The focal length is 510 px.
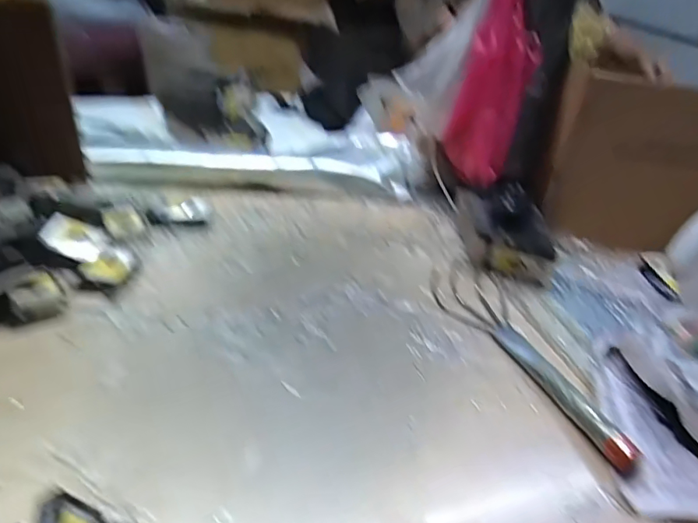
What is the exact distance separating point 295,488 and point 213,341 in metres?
0.204

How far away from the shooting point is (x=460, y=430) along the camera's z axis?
510 millimetres

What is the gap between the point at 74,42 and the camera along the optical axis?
209.1 centimetres

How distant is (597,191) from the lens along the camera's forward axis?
3.401ft

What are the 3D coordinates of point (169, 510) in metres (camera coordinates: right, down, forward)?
(-0.150, 0.208, 0.421)

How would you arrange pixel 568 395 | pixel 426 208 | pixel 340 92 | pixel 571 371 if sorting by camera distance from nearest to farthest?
pixel 568 395
pixel 571 371
pixel 426 208
pixel 340 92

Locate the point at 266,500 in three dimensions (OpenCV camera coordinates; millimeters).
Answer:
(-71, 205, 433)

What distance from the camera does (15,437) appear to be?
47.4cm

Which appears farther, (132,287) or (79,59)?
(79,59)

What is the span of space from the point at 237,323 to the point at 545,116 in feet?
1.856

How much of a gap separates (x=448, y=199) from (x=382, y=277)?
0.769 ft

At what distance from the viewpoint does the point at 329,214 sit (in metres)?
0.837

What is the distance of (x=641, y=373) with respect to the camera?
0.563 meters

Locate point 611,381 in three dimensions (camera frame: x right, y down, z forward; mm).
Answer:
(301, 138, 581)

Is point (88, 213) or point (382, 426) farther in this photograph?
point (88, 213)

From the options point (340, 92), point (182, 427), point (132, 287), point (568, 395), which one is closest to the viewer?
point (182, 427)

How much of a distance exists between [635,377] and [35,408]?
647mm

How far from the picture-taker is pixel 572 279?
2.468ft

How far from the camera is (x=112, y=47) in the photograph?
206.0 cm

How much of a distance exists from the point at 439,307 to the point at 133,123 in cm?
73.4

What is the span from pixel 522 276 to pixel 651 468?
11.93 inches

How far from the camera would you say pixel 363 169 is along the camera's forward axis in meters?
0.889

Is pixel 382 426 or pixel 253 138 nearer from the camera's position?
pixel 382 426
